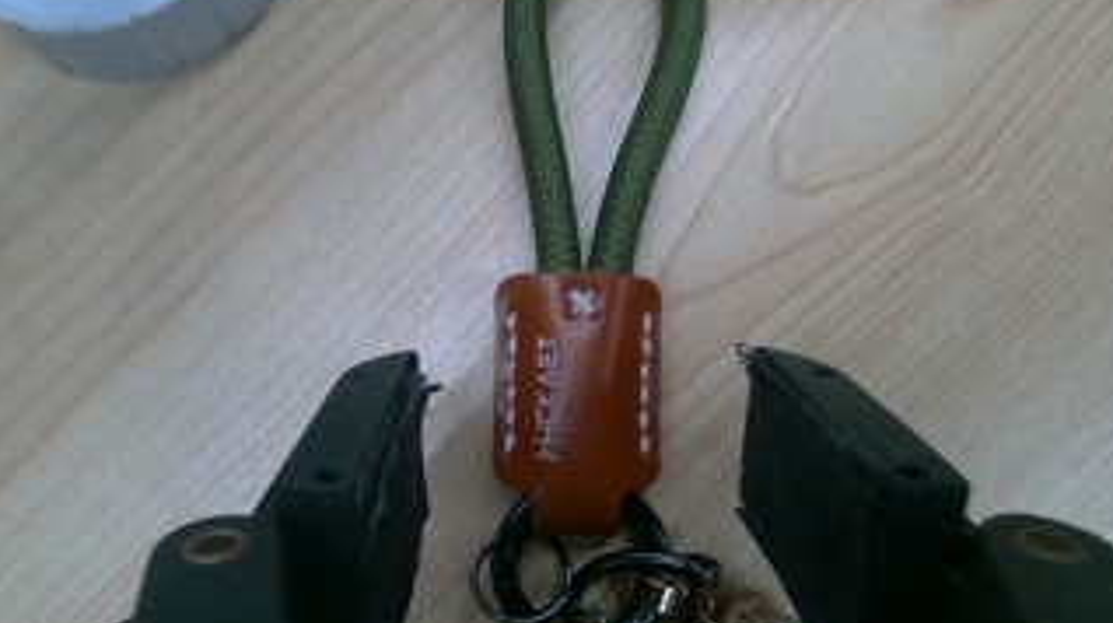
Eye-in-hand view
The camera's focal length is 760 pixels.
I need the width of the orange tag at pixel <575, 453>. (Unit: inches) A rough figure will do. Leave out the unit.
1

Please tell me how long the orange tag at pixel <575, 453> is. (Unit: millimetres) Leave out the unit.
39

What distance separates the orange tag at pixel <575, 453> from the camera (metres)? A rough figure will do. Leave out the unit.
0.11

